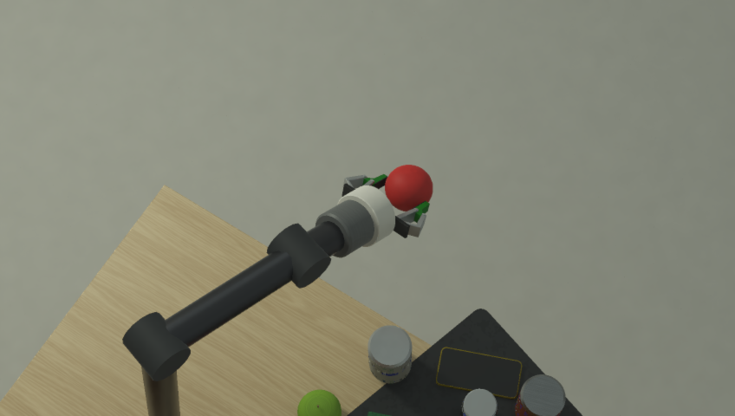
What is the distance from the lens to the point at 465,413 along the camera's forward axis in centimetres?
203.1

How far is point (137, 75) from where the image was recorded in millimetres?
3240

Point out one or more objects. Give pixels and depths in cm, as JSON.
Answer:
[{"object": "can", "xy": [390, 354], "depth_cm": 206.0}]

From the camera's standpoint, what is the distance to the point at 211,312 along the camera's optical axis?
1647 millimetres

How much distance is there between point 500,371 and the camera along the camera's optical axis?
7.047 ft

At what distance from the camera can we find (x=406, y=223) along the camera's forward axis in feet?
5.958

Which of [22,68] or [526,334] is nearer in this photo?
[526,334]

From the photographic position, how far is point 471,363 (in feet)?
7.069

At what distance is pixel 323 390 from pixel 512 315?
96.7cm

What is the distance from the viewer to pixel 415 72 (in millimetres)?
3225

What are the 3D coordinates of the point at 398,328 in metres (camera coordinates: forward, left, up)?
(2.076, -0.052, -0.202)

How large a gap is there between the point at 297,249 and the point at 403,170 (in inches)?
9.99

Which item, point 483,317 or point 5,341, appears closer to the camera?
point 483,317

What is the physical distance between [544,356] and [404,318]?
0.344 metres

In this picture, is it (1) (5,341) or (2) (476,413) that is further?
(1) (5,341)

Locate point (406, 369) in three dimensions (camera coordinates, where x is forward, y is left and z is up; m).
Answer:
(2.108, -0.066, -0.275)

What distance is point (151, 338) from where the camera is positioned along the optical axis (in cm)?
160.9

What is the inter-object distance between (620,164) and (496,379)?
3.700 feet
